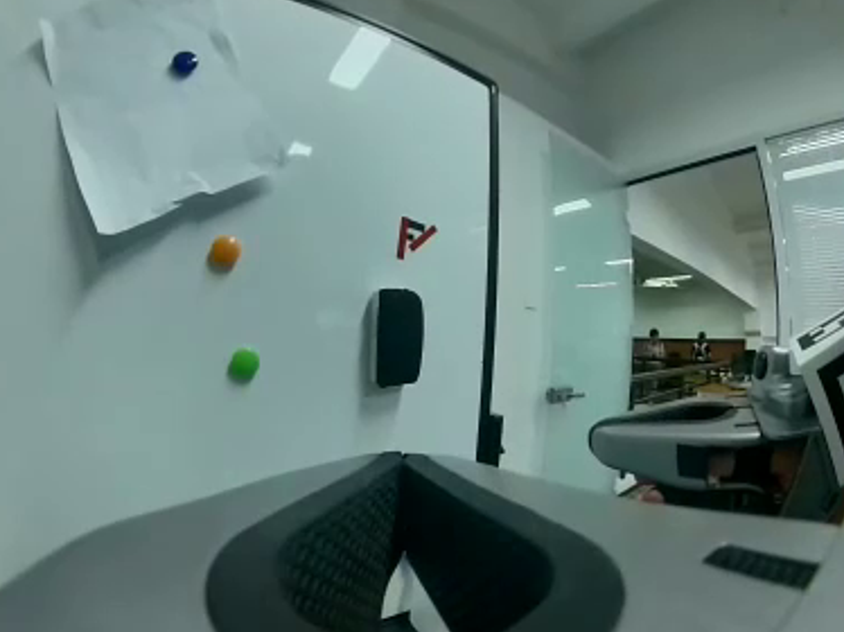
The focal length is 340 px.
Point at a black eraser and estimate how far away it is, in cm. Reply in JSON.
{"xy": [396, 310], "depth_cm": 39.7}
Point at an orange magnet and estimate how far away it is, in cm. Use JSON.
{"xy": [226, 251], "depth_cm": 32.8}
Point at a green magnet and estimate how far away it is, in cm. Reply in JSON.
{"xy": [247, 360], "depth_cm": 33.4}
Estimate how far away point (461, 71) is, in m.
0.52
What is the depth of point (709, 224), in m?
2.72
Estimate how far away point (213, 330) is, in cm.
32.5
